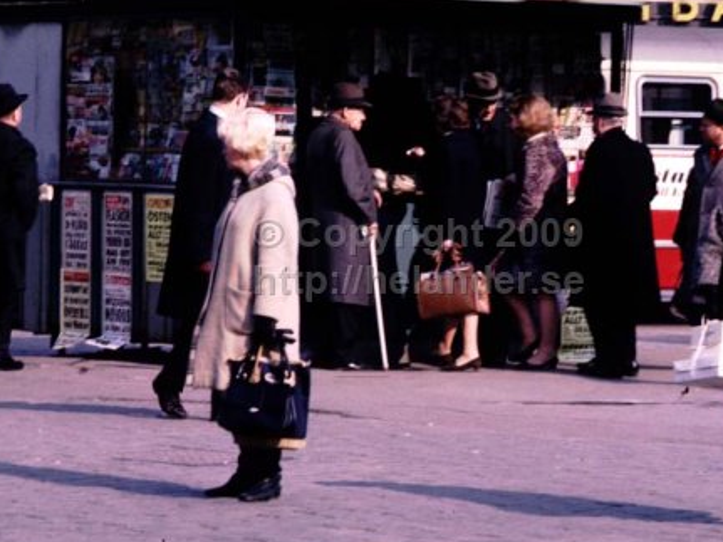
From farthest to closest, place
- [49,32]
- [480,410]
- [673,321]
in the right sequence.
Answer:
[673,321] → [49,32] → [480,410]

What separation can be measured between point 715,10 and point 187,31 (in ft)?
73.3

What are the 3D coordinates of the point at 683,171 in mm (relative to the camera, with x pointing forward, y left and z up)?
(24042, -3188, 980)

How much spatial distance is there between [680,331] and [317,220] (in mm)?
6624

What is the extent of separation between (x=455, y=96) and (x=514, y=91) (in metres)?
0.78

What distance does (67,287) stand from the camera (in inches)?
667

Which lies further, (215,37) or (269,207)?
(215,37)

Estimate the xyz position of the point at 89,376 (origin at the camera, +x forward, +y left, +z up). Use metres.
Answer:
(15.72, 1.75, -0.68)

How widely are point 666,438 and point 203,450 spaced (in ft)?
8.78

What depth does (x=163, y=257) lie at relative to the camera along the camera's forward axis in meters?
16.3

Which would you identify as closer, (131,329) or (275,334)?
(275,334)

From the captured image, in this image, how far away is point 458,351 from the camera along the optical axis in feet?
55.0

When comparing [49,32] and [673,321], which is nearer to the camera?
[49,32]

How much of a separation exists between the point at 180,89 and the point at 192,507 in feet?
22.4

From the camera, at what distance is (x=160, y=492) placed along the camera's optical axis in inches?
413

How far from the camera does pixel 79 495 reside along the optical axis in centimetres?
1034

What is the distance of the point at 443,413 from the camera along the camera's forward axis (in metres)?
13.9

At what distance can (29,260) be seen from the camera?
17352 millimetres

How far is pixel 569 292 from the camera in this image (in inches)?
652

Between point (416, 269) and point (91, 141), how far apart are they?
2.46 metres

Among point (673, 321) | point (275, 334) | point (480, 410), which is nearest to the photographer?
point (275, 334)

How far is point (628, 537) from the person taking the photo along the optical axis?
9289 millimetres

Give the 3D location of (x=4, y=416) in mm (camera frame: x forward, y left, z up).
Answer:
(13283, 1941, -793)
